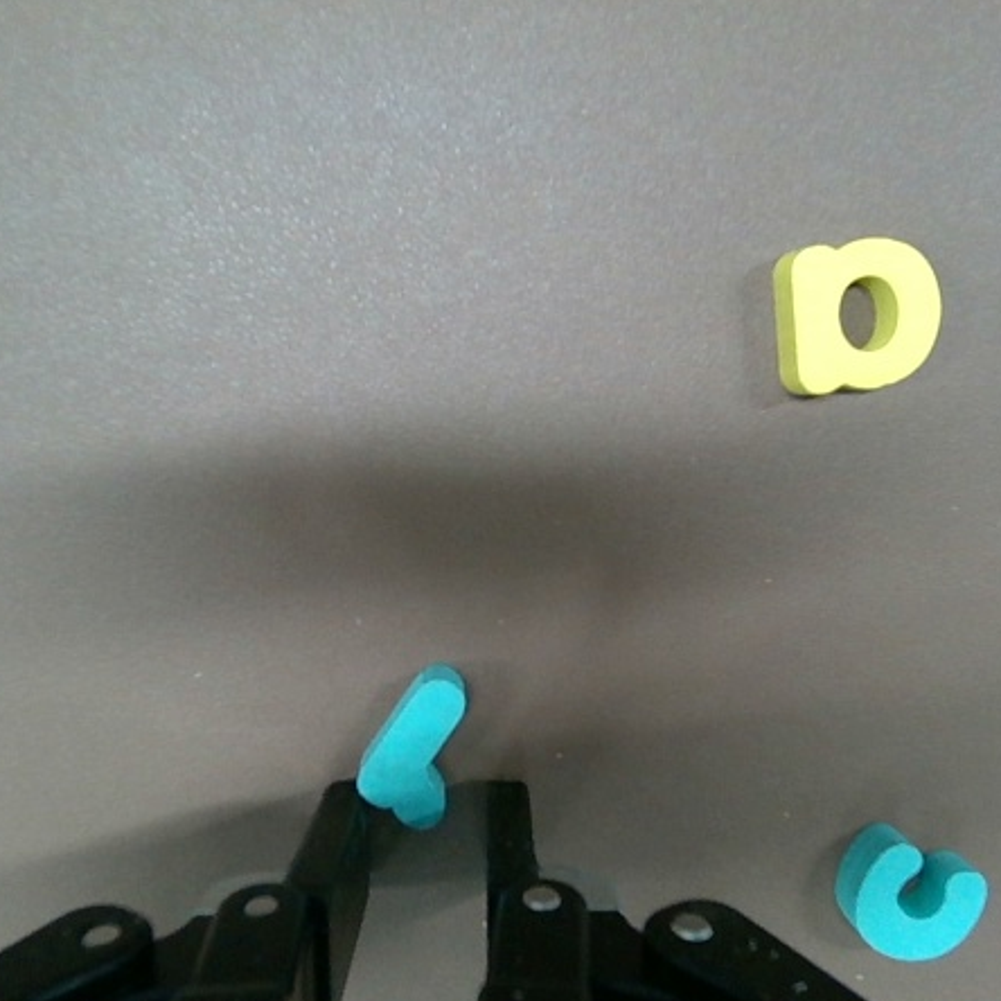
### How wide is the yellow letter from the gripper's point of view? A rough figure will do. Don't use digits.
twenty-seven millimetres

